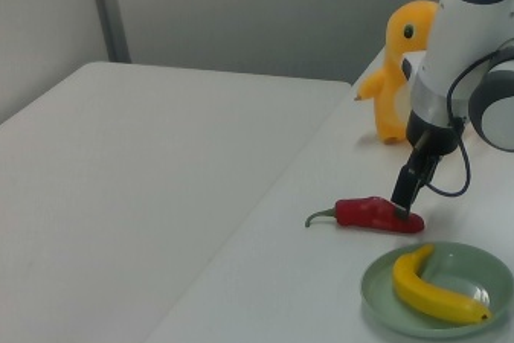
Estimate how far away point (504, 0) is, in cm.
105.6
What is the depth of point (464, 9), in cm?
105.6
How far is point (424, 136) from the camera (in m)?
1.208
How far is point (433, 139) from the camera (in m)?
1.205
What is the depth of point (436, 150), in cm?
121.9
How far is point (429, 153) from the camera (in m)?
1.224
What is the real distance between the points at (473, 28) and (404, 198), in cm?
26.6
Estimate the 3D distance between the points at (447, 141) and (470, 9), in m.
0.198
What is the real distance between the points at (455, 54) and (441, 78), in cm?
4.3
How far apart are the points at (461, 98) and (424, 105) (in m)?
0.049
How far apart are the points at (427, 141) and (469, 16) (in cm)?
19.5
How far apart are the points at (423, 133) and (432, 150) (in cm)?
2.7
